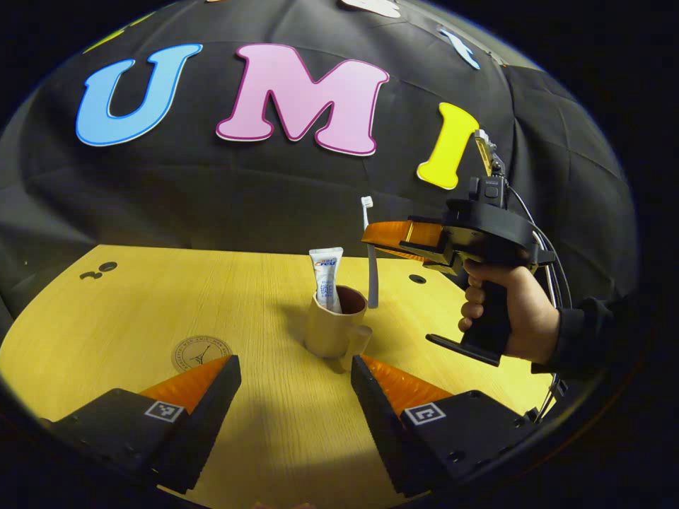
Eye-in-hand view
Q: Along the viewing direction, how far away is the cup seen at column 334, row 325?
A: 24 inches
B: 11 inches
A: B
Q: Under 20 inches from the camera, the coaster seen at column 201, row 353?
A: Yes
B: No
A: A
Q: What's the camera's distance to the tabletop seen at column 144, row 311?
A: 7 inches
B: 11 inches
C: 5 inches
D: 16 inches
A: B
Q: Looking at this photo, what's the depth of the toothpaste seen at column 327, row 278?
A: 31 inches
B: 12 inches
C: 50 inches
D: 19 inches
A: B
Q: Does the point at column 136, row 247 sit beyond the 10 inches mark from the camera?
A: No
B: Yes
A: B
Q: What distance separates the point at column 287, row 337 from the camera?
A: 13 inches
B: 22 inches
C: 38 inches
A: A
Q: Of the point at column 409, row 380 and the point at column 363, row 310, which has the smaller depth?
A: the point at column 363, row 310
B: the point at column 409, row 380
A: B
Q: Of the point at column 420, row 302 and the point at column 303, row 352, which sits deeper in the scene?
A: the point at column 303, row 352
B: the point at column 420, row 302
A: B
